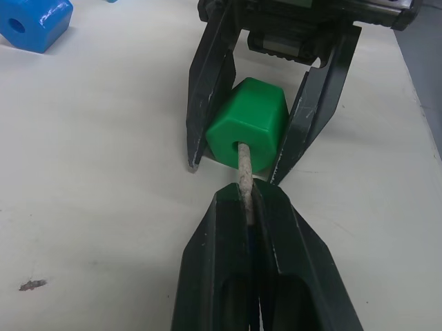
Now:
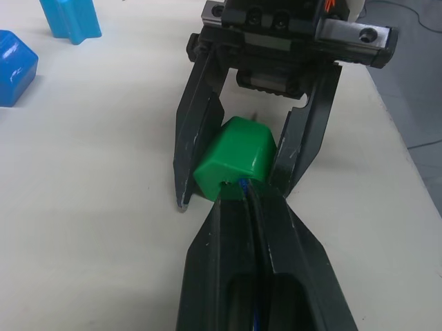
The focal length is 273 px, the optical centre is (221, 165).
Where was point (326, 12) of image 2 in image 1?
out of view
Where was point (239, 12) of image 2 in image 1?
out of view
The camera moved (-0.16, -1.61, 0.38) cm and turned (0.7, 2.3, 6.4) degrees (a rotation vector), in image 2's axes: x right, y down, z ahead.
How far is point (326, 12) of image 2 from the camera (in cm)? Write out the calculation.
Same point in image 1: out of view, so can't triangulate
Depth ≈ 10.7 cm
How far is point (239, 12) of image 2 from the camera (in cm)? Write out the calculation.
Same point in image 1: out of view, so can't triangulate
Depth ≈ 10.8 cm
